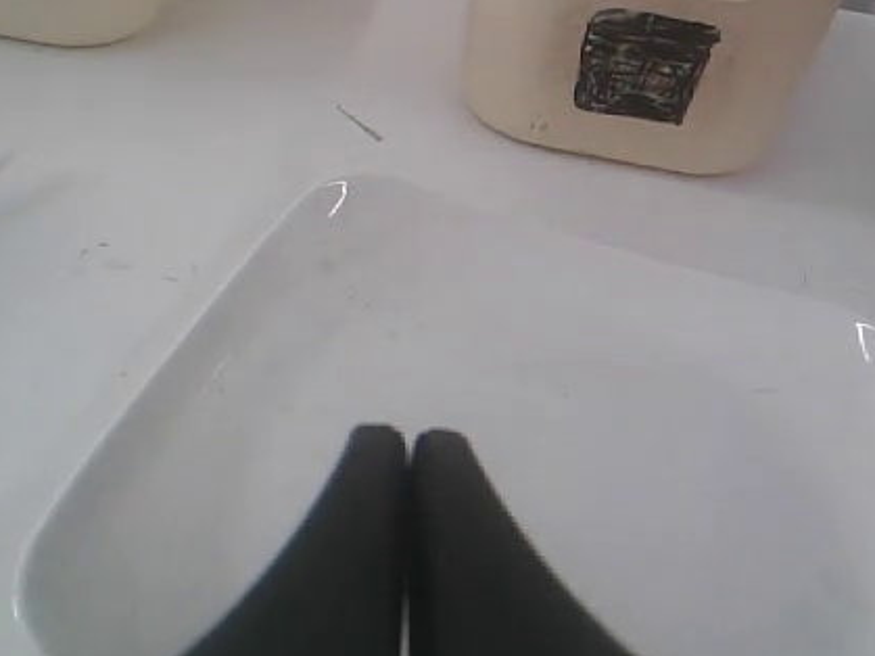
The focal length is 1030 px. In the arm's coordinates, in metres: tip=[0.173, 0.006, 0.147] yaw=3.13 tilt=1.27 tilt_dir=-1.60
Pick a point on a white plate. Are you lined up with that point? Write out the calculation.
White plate: pixel (621, 391)
Spot straight below the gripper: below the picture
Gap right in the picture ≈ 0.092 m
Gap up in the picture ≈ 0.181 m
Picture right, in the arm's axes = (cos(yaw), sin(yaw)) = (cos(3.13), sin(3.13)) = (-1.000, 0.012)
Picture up, in the arm's axes = (-sin(yaw), cos(yaw)) = (-0.012, -1.000)
Move = gap right · picture right + gap up · picture up = 0.092 · (-1.000, 0.012) + 0.181 · (-0.012, -1.000) = (-0.094, -0.180) m
Goal = tip + move = (0.173, 0.006) + (-0.094, -0.180) = (0.079, -0.174) m
Distance to move = √((-0.094)² + (-0.180)²) = 0.203 m
Lined up (within 0.02 m)? 0.203 ≥ 0.02, so no
